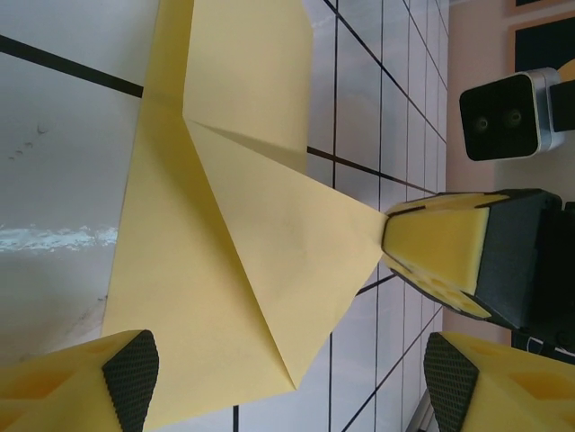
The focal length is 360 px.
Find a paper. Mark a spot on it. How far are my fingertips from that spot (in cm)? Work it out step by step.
Where the fingertips would meet: pixel (291, 347), depth ≈ 9.4 cm
Paper: pixel (225, 271), depth ≈ 15.2 cm
Ahead = object depth - fingertip depth = 15.2 - 9.4 = 5.8 cm
Right of the fingertips ≈ -2.7 cm
Down from the fingertips ≈ -1.2 cm
Straight-line distance = sqrt(ahead^2 + right^2 + down^2) = sqrt(5.8^2 + (-2.7)^2 + (-1.2)^2) = 6.5 cm
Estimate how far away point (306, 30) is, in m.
0.208
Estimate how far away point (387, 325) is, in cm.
35.9
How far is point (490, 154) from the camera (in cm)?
19.3
